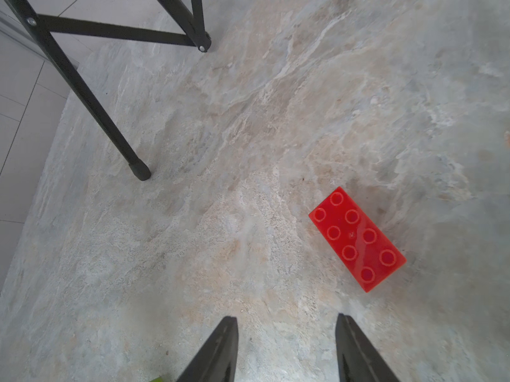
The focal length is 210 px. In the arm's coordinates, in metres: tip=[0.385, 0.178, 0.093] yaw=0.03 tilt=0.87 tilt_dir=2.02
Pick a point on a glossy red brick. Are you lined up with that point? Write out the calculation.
Glossy red brick: at (370, 256)
Going straight down, the gripper lands at: (331, 305)
Error right in the picture ≈ 0.032 m
Error up in the picture ≈ 0.030 m
Picture right, in the arm's axes = (cos(yaw), sin(yaw)) = (cos(0.03), sin(0.03)) = (1.000, 0.030)
Picture up, in the arm's axes = (-sin(yaw), cos(yaw)) = (-0.030, 1.000)
Move = error right × picture right + error up × picture up = 0.032 × (1.000, 0.030) + 0.030 × (-0.030, 1.000) = (0.031, 0.031) m
New position = tip + move = (0.385, 0.178) + (0.031, 0.031) = (0.416, 0.209) m
Length of the move = √(0.031² + 0.031²) = 0.044 m
Lined up (within 0.02 m)? 0.044 ≥ 0.02, so no
